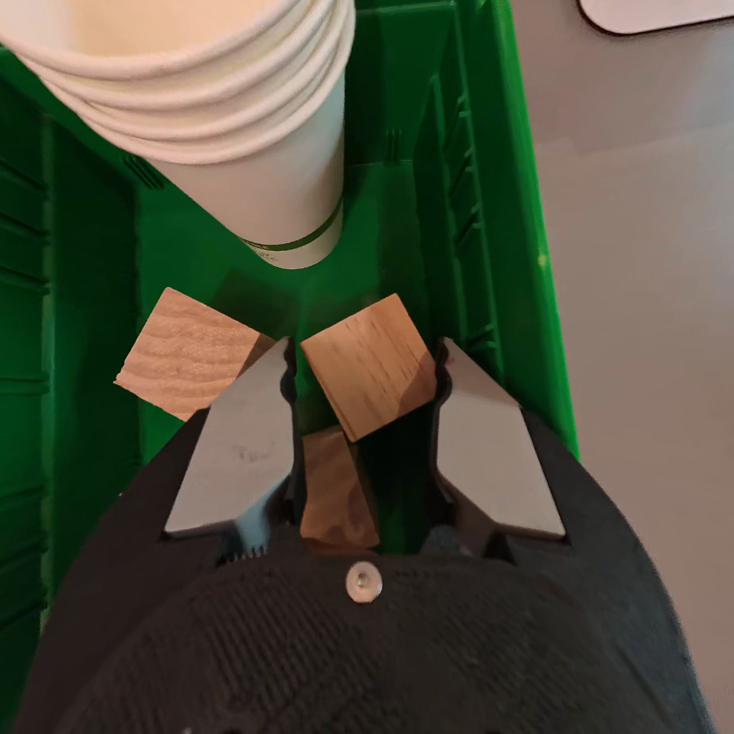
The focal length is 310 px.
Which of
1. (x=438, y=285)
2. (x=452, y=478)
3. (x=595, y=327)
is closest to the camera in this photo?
(x=452, y=478)

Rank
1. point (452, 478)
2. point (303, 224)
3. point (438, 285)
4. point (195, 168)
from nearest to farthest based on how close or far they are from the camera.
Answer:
point (452, 478)
point (195, 168)
point (303, 224)
point (438, 285)

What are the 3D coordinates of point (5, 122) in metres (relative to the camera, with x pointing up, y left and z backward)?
(0.107, 0.158, -0.135)

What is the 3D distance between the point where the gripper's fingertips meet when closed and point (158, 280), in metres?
0.146

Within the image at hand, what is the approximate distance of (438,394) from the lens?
0.110m

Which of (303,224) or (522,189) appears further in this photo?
(303,224)

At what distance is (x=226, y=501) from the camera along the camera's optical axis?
0.066 m

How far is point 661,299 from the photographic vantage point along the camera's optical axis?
0.191m

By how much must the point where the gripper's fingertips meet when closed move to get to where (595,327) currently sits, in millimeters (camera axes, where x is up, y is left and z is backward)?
(10, -142, -38)

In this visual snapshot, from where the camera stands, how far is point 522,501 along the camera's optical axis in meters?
0.066

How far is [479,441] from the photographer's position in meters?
0.081

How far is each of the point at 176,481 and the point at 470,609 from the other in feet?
0.210

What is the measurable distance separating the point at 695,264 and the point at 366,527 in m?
0.252

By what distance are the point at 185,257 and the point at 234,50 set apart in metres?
0.162

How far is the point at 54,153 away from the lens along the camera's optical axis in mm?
153

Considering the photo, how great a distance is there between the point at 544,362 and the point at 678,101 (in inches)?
10.05

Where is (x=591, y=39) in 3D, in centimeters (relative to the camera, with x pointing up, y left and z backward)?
(22.0, -15.1, -20.7)

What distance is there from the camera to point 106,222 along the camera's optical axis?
0.176 meters

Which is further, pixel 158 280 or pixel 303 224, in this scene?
pixel 158 280

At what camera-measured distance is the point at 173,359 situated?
0.455 feet

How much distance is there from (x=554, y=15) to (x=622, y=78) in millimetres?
64

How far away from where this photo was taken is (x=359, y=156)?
196mm

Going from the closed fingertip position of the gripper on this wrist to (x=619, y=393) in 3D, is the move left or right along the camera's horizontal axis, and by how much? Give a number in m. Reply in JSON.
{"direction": "right", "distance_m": 0.154}

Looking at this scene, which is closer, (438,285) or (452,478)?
(452,478)

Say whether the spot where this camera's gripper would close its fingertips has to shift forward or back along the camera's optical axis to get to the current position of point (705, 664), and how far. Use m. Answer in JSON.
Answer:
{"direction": "forward", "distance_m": 0.021}

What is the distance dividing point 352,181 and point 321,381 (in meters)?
0.144

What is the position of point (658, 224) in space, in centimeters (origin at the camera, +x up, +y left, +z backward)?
(9.0, -18.5, -19.5)
